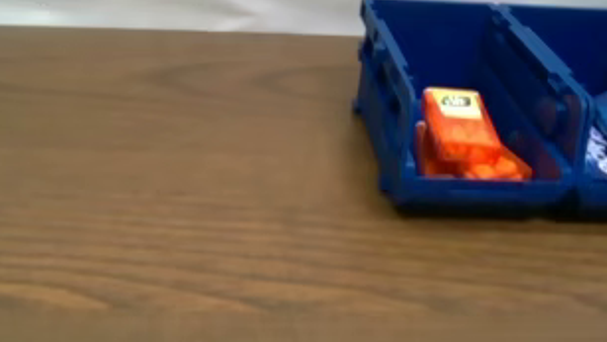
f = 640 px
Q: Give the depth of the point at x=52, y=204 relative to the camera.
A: approximately 0.362 metres
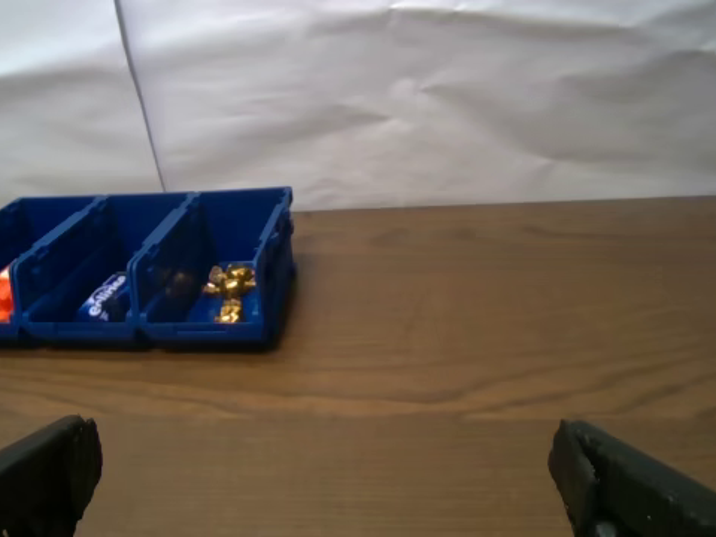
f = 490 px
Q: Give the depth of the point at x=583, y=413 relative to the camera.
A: approximately 0.319 metres
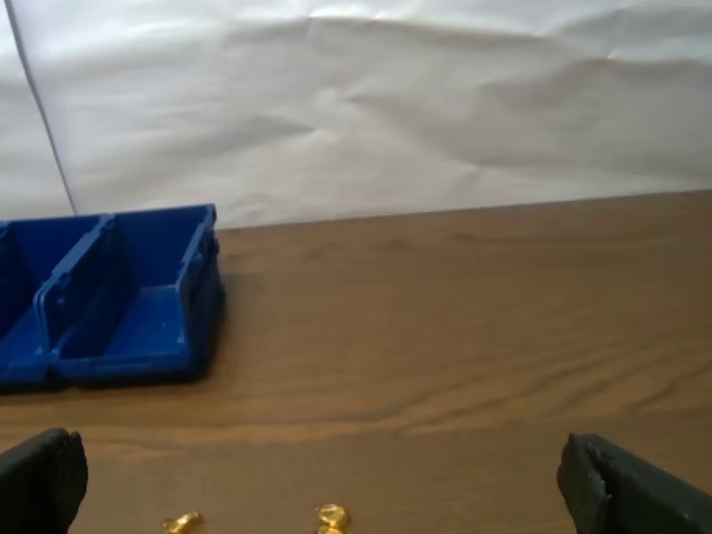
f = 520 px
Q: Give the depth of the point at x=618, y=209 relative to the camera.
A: approximately 0.625 metres
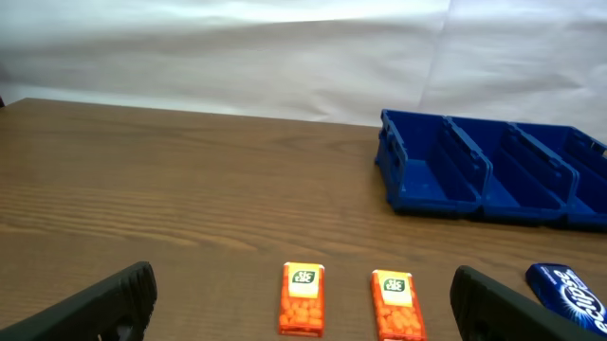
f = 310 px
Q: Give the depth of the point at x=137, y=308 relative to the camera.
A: approximately 0.091 metres
